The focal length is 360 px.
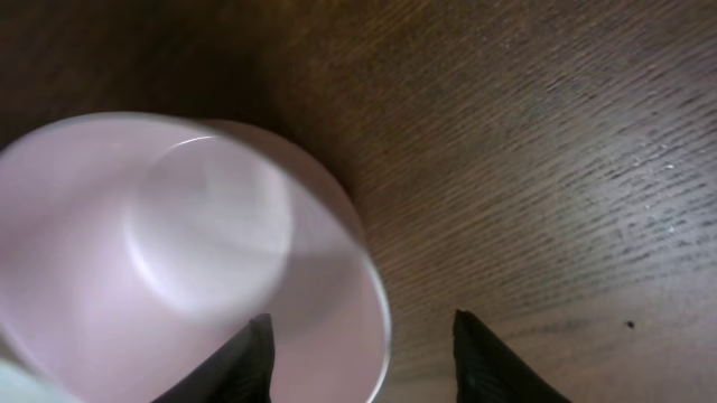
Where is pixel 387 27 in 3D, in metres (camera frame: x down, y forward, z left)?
(-0.052, 0.108, -0.010)

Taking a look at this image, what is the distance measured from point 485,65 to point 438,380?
0.14m

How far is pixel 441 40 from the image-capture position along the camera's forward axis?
108mm

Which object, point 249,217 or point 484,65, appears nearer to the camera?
point 484,65

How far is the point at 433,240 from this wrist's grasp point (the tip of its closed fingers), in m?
0.05

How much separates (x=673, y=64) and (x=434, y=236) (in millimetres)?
88

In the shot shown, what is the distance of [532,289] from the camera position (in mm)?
140

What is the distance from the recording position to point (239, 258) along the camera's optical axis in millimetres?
146

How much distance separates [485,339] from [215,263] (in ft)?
0.36

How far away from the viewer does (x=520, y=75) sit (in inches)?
4.31

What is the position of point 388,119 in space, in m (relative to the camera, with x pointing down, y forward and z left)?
(-0.027, 0.119, -0.011)

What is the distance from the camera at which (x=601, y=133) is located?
114mm

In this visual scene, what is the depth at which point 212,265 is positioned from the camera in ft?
0.49

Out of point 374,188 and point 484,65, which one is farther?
point 374,188

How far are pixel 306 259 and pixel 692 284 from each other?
14.3 centimetres

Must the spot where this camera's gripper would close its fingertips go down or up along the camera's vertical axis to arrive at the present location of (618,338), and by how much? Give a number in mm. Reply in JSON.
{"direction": "down", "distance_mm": 21}

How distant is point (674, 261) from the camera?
12.8 cm

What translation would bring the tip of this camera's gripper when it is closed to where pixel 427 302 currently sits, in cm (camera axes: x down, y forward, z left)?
(0.7, 5.4, -3.0)

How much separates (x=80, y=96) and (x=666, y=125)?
0.641 ft

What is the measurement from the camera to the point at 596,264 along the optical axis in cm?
13.3

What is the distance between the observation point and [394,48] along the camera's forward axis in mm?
111

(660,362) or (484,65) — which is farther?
(660,362)

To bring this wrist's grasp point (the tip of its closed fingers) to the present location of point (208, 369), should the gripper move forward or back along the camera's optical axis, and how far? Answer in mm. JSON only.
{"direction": "back", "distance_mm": 29}

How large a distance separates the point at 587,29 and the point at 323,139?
0.09 metres

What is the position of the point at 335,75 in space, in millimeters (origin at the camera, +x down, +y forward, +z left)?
(-40, 116, 6)
